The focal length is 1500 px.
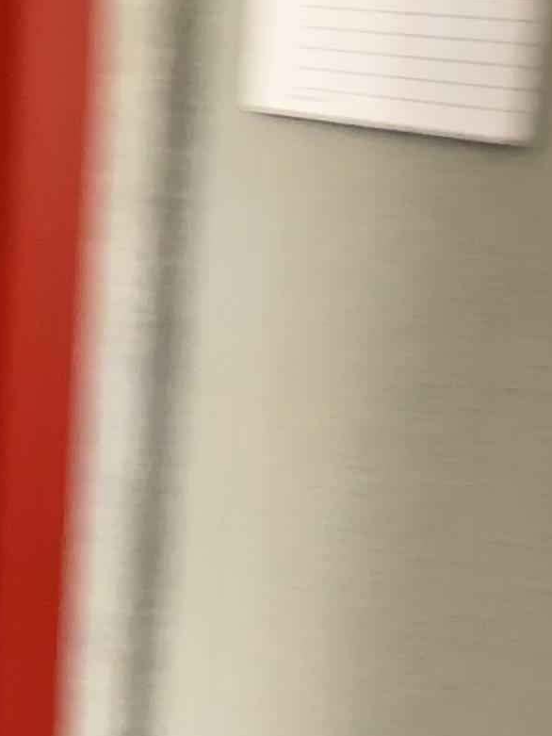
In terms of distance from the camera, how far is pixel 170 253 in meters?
1.08

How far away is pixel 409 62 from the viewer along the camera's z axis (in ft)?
3.11

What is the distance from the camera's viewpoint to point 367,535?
1.02 metres

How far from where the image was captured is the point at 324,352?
1022 mm

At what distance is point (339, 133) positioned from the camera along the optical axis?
39.3 inches

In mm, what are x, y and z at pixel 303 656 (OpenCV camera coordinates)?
(20, 205, 1068)

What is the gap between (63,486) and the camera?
4.18 ft

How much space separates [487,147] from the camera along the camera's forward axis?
3.06 feet

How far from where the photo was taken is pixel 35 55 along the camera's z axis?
3.96 feet

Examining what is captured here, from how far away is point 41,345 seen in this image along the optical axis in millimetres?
1266
